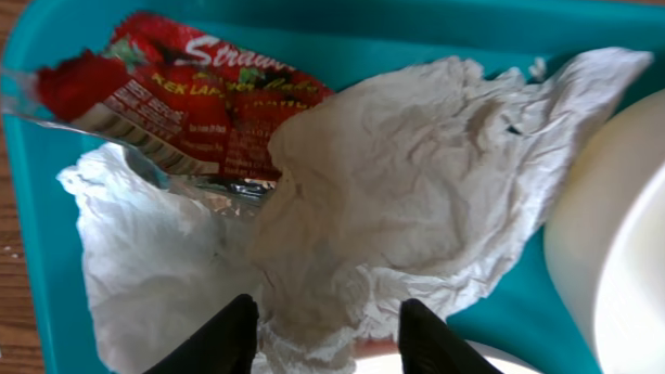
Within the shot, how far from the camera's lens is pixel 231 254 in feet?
0.417

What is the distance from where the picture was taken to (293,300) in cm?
10.5

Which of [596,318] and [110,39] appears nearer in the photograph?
[596,318]

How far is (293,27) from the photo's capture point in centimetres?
11.6

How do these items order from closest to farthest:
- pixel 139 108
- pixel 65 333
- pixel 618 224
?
pixel 618 224 < pixel 139 108 < pixel 65 333

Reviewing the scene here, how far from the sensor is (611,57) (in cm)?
11.1

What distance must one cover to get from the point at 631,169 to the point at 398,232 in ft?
0.202

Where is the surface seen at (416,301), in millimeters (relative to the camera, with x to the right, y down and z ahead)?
(21, 29, 88)

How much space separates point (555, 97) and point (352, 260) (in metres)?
0.081

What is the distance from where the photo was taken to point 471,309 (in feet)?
0.476

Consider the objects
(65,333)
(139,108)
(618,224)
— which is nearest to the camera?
(618,224)

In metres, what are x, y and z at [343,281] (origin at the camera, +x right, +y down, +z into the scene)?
(0.003, 0.028, 0.105)

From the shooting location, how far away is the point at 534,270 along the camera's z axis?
5.49 inches

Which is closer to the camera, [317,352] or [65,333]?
[317,352]

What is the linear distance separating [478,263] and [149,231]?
11.3 centimetres

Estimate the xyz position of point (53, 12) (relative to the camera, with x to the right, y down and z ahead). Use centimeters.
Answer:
(-8.5, -5.3, 10.6)

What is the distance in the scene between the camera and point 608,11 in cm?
10.3

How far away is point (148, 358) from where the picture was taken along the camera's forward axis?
0.372 ft

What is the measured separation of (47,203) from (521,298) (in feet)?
0.608

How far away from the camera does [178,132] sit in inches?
4.44

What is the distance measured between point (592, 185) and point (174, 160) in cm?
12.5

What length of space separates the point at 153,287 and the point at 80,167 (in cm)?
5.1
